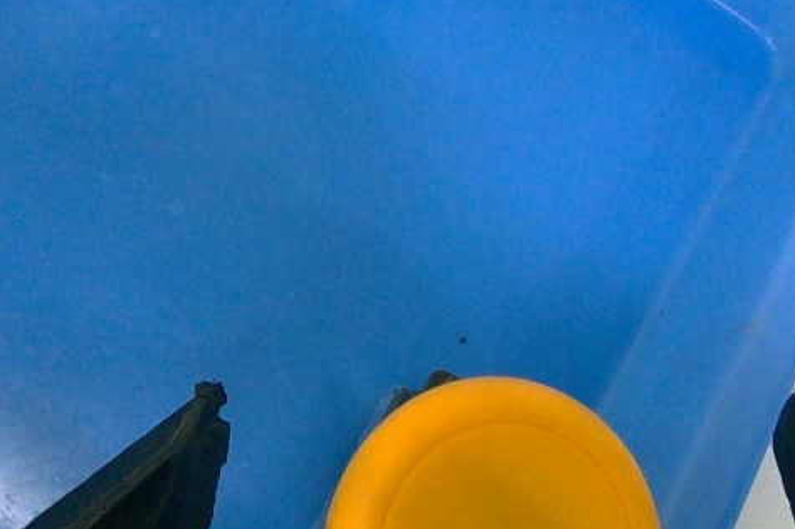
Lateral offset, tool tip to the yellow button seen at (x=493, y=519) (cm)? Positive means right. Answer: -0.3
